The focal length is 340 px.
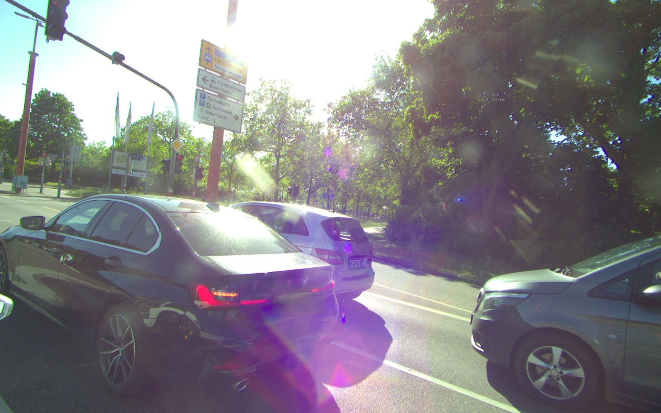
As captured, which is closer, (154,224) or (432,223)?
(154,224)

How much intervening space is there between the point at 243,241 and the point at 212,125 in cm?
1127

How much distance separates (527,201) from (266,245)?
16.7 meters

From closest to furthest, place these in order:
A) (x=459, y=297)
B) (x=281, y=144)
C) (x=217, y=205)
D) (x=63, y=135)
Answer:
(x=217, y=205), (x=459, y=297), (x=281, y=144), (x=63, y=135)

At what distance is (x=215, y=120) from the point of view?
13.0m

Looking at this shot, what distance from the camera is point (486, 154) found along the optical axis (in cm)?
1174

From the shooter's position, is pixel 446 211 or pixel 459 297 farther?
pixel 446 211

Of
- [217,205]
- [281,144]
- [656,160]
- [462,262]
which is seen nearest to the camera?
[217,205]

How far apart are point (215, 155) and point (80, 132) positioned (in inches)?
957

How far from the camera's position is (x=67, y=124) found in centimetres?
5377

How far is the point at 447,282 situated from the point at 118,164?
113 ft

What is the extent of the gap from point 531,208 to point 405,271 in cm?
861

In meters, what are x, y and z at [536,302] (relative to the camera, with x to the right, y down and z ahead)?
(2.06, 0.84, 3.43)

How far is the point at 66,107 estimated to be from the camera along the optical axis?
2121 inches

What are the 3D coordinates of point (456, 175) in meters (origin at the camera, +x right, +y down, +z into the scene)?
(5.05, -1.59, 13.77)

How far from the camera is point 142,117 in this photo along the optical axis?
38894 mm

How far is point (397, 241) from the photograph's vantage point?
17.9 meters

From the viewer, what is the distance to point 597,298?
3.21 m

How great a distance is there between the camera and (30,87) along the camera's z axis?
25.3 m

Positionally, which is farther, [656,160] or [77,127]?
[77,127]

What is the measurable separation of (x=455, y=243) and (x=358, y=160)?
644 inches

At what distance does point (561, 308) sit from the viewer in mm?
3310

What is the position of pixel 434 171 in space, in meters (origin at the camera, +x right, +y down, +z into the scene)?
(4.82, -2.00, 15.96)
